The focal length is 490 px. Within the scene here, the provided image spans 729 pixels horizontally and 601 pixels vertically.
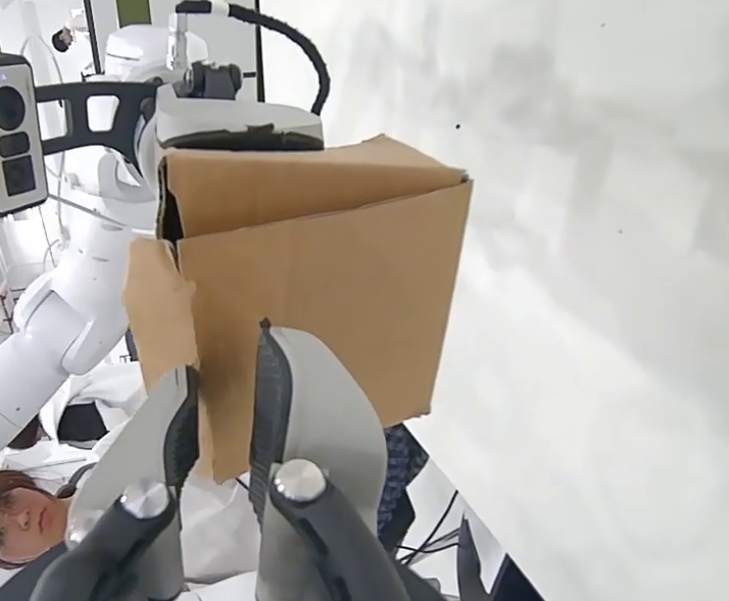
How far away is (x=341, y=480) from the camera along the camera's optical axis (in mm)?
90

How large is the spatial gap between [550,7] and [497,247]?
113mm

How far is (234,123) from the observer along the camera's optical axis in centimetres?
16.4

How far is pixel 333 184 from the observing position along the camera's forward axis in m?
0.138

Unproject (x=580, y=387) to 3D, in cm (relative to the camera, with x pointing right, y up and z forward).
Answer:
(10.3, -4.2, 25.7)

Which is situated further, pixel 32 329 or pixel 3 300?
pixel 3 300

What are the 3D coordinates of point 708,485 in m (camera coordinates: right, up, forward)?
(0.131, -0.070, 0.203)

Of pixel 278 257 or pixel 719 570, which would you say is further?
pixel 719 570

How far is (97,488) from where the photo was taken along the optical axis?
7.8cm

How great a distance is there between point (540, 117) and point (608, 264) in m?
0.076

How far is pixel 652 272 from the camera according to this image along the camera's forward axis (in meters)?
0.216

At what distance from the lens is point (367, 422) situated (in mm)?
95

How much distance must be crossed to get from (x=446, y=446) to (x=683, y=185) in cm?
24.4

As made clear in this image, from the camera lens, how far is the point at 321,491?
78 mm

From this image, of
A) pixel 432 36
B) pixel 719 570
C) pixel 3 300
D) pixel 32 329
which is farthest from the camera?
pixel 3 300

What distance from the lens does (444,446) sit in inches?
15.29

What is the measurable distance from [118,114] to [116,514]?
0.257 meters

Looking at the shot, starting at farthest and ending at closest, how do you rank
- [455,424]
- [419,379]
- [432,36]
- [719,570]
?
[455,424] → [432,36] → [719,570] → [419,379]

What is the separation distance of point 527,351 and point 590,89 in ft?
0.422

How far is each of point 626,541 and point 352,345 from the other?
7.16 inches

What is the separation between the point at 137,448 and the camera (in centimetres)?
8.8

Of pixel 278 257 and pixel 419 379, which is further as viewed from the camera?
pixel 419 379

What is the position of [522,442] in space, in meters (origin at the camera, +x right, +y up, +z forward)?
(0.092, -0.083, 0.302)
